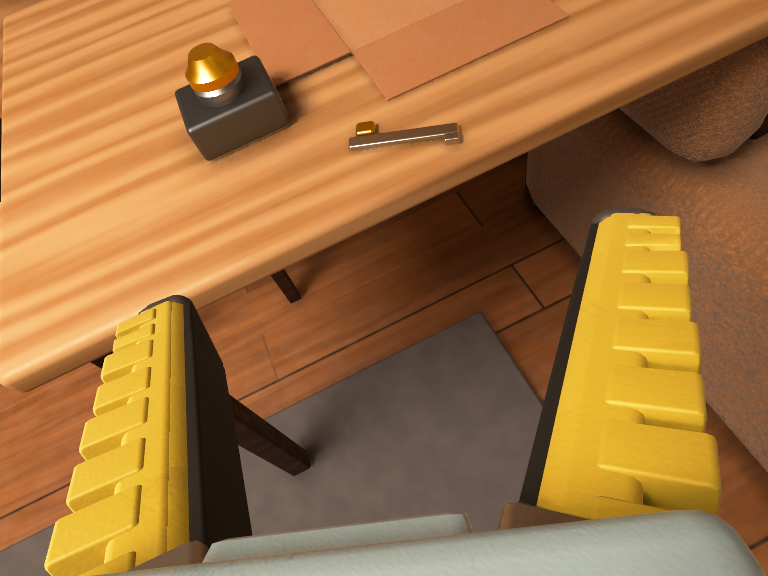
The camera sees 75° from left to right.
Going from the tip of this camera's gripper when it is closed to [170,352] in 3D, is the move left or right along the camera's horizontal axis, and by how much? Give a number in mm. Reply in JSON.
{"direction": "left", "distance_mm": 50}

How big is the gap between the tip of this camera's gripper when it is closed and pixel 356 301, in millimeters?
1124

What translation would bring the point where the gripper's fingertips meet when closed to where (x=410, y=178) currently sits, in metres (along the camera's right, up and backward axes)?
(0.023, 0.105, -0.327)

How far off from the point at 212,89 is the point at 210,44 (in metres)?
0.043

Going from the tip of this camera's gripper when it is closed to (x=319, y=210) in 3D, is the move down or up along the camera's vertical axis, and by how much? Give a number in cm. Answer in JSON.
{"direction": "up", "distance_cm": 7.6}

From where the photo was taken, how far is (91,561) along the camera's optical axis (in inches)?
2.83

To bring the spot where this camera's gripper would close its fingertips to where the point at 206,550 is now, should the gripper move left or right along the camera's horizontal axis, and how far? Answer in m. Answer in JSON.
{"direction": "left", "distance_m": 0.025}

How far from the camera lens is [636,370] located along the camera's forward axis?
0.075 m

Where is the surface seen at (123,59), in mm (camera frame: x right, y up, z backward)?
(-352, 309, -677)

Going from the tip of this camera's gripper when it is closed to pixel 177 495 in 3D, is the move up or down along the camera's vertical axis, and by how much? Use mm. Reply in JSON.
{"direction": "down", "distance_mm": 29}

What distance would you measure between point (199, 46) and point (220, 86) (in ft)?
0.143

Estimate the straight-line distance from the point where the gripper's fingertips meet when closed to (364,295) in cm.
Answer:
112.8

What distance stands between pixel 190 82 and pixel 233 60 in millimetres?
47

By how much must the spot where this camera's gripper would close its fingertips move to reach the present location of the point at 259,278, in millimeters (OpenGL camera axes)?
(-119, 12, -332)

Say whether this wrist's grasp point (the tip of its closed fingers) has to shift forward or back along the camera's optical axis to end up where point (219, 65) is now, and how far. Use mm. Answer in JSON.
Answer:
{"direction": "forward", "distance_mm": 341}

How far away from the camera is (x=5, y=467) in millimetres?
1212

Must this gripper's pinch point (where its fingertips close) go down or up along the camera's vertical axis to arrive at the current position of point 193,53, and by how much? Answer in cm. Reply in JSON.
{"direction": "up", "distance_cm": 22.9}

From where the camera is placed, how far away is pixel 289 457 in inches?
37.57

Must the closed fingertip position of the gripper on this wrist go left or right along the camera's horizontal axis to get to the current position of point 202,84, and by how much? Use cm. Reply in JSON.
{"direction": "left", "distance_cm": 17.7}

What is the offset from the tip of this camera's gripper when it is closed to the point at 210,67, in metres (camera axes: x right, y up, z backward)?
(-0.167, 0.214, -0.338)
